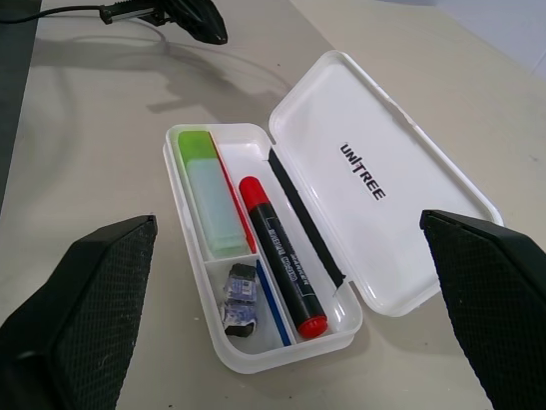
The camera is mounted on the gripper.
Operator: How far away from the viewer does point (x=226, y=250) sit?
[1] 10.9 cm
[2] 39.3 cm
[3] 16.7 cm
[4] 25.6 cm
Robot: [4] 25.6 cm
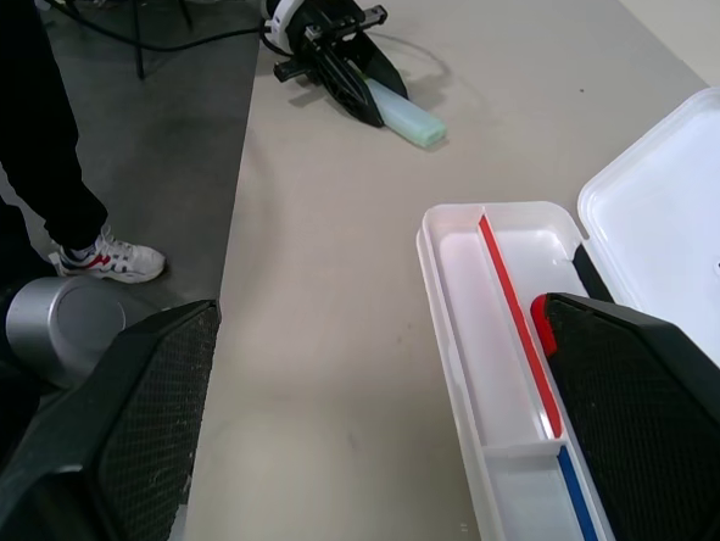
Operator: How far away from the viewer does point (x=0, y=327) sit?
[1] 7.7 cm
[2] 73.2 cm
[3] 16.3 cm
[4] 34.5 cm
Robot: [4] 34.5 cm
